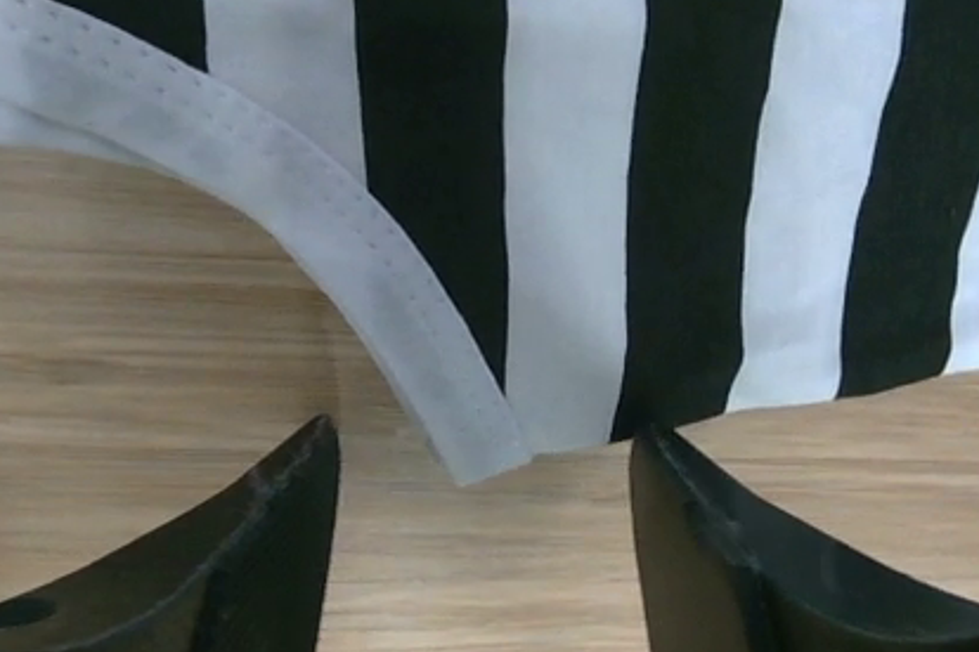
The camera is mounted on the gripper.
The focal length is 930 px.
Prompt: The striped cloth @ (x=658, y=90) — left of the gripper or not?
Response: No.

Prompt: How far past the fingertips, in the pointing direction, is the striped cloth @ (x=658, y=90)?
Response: 3cm.

